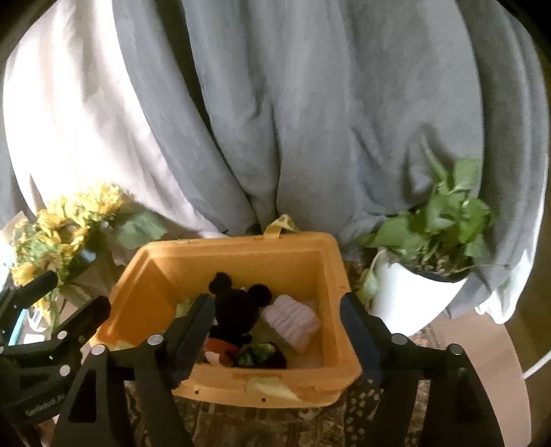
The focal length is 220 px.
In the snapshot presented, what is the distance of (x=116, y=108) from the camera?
0.275m

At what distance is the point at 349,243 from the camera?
40.8 cm

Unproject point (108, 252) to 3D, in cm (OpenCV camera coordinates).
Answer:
(-28.5, 4.3, 28.8)

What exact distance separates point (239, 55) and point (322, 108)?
0.134m

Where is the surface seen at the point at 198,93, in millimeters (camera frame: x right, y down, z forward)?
(-110, -189, 256)

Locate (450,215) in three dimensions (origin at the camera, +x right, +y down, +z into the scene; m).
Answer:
(0.167, -0.011, 0.157)

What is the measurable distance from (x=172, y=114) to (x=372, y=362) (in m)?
0.321

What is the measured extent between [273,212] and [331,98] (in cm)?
21.1

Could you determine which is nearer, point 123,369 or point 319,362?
point 123,369

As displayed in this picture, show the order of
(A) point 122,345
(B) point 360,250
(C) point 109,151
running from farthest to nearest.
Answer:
1. (B) point 360,250
2. (C) point 109,151
3. (A) point 122,345

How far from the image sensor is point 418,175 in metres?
0.293

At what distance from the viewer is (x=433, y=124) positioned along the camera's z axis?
0.656 feet

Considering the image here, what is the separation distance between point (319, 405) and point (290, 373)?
0.139 m

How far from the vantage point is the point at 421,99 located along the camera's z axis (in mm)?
193

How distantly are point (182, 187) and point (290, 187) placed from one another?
243 millimetres

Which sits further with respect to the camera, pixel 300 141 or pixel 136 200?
pixel 136 200

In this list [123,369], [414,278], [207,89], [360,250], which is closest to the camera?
[123,369]

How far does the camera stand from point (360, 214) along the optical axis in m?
0.406

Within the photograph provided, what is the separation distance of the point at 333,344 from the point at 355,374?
46 mm

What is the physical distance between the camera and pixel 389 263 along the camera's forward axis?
0.221 meters

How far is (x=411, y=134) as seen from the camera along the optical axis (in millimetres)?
232

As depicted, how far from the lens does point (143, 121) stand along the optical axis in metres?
0.328
